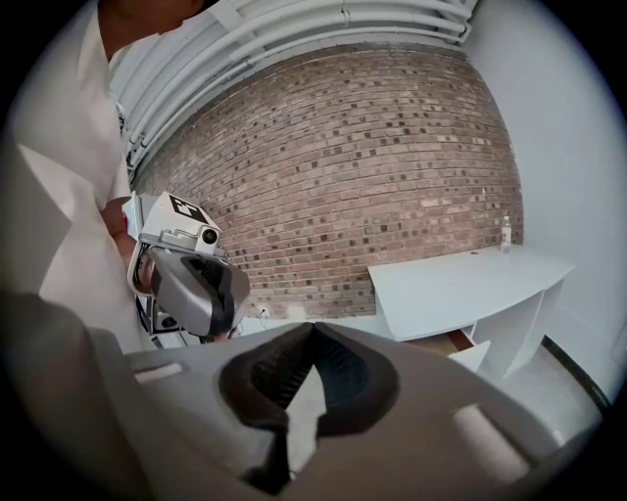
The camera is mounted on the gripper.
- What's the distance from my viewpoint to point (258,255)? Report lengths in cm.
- Around 112.6 centimeters
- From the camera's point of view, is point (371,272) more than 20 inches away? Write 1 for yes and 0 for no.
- 1
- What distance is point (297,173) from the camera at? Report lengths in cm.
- Around 93.6 centimeters
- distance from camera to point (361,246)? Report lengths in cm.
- Around 94.2 centimeters
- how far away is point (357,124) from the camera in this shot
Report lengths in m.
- Around 0.786 meters
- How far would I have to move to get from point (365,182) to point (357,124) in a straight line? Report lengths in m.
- Around 0.407 meters
